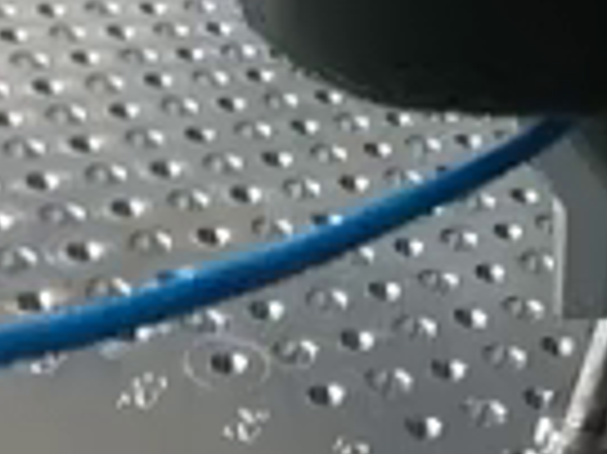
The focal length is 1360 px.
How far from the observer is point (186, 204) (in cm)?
32.0

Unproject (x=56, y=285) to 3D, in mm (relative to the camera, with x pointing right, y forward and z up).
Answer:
(-49, 285, -12)

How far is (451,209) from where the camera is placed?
33.4 cm

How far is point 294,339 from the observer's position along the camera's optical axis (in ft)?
0.921

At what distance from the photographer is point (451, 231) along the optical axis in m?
0.326

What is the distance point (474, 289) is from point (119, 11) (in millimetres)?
149

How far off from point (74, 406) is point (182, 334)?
2.9 centimetres

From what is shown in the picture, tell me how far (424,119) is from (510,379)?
111 mm

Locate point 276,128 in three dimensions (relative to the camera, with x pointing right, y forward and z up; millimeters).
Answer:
(-7, 353, 25)

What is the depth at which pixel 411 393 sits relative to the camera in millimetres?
270

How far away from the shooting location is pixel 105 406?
25.6cm

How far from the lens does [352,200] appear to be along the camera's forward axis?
330mm

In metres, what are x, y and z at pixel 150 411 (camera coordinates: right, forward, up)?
(-0.027, 0.256, -0.033)

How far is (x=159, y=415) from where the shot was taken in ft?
0.839

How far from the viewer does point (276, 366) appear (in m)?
0.272

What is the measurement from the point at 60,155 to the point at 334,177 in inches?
2.51

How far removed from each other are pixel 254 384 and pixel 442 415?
1.45 inches
